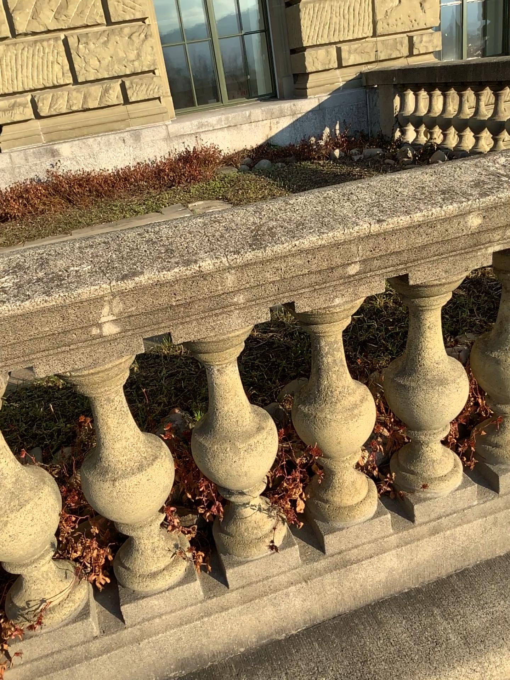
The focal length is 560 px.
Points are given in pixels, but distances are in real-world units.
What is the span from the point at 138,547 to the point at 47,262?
72cm

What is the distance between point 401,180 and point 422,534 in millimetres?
913

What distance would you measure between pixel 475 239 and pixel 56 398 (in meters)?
1.67

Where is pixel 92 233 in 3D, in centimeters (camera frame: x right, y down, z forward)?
(-31, -19, 110)

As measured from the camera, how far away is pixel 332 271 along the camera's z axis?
1.08m

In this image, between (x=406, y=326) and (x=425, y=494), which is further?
(x=425, y=494)

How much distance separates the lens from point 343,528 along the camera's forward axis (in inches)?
56.5

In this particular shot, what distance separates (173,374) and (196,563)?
33.8 inches

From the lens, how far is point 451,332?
2211mm

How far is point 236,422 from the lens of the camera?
4.12 ft

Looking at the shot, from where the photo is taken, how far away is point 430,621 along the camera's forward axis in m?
1.44

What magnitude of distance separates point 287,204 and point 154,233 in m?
0.27

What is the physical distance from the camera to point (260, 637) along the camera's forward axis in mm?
1440

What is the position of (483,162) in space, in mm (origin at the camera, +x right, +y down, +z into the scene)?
(504, -374, 1238)

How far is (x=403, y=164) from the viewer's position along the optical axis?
1295 mm

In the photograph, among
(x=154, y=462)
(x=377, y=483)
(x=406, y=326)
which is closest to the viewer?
(x=154, y=462)

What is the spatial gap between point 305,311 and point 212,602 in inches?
29.8

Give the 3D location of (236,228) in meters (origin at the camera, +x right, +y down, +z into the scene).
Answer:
(-0.03, -0.19, 1.05)

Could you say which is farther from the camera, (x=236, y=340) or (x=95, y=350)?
(x=236, y=340)

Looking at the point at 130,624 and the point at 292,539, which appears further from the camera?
the point at 292,539

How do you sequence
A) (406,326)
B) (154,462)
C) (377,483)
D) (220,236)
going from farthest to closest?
(377,483), (406,326), (154,462), (220,236)

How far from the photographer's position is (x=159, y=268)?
0.94 m

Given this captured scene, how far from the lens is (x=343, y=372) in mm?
1308
